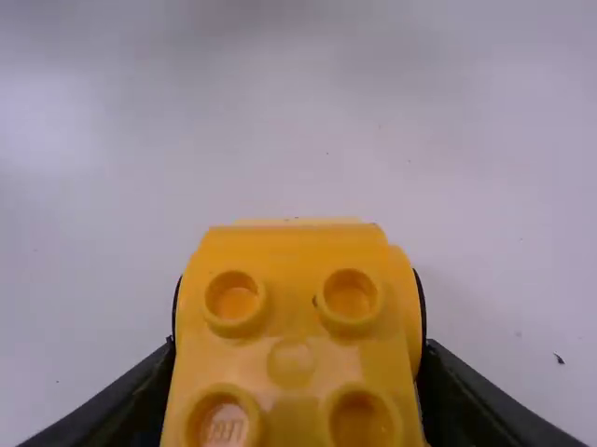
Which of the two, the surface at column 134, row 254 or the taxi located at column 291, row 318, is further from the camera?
surface at column 134, row 254

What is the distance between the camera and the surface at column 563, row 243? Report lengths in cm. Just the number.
12.5

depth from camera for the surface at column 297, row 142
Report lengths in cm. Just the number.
15.8

